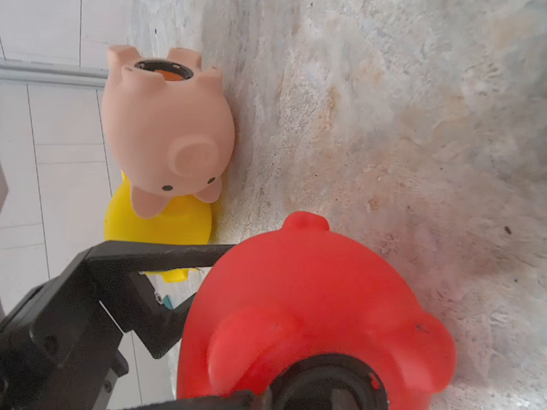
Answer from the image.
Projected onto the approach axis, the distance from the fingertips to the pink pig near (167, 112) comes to 7.6in.
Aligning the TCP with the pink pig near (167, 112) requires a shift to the left.
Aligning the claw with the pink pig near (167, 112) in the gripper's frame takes 3.9in left and 1.3in up.
